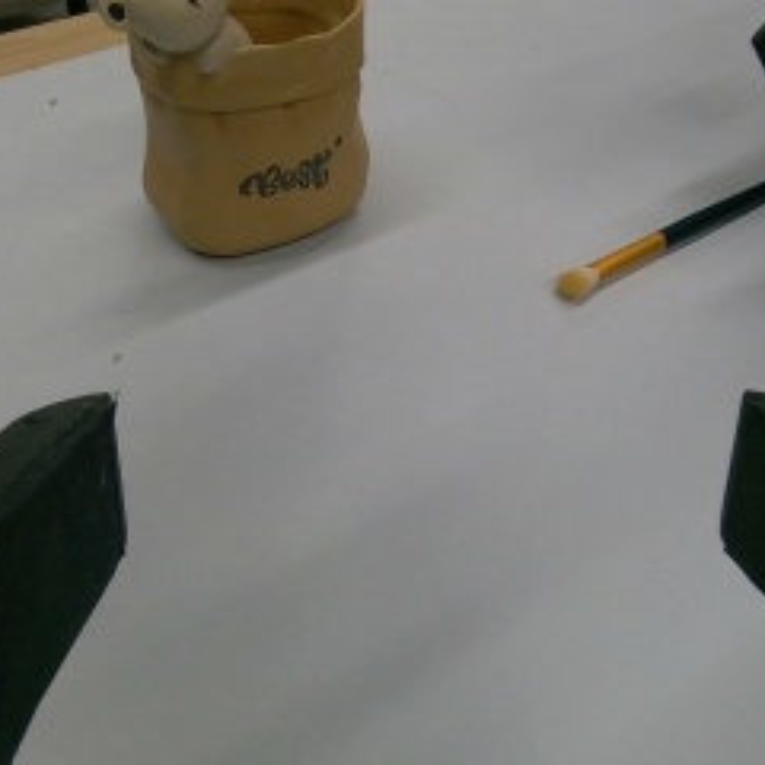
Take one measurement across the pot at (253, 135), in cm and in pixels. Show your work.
Actual size: about 7.3 cm
Edges: (147, 129), (361, 124)
Size in the image = sqrt((361 - 147)^2 + (129 - 124)^2) = 214 px
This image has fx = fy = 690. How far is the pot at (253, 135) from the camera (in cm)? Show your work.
Distance = focal length * actual size / size in the image = 690 * 7.3 / 214 = 23.5 cm
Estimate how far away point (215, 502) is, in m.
0.199
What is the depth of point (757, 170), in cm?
29.6
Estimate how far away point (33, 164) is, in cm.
30.1
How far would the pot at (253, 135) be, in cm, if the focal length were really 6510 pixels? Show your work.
Distance = focal length * actual size / size in the image = 6510 * 7.3 / 214 = 222.1 cm
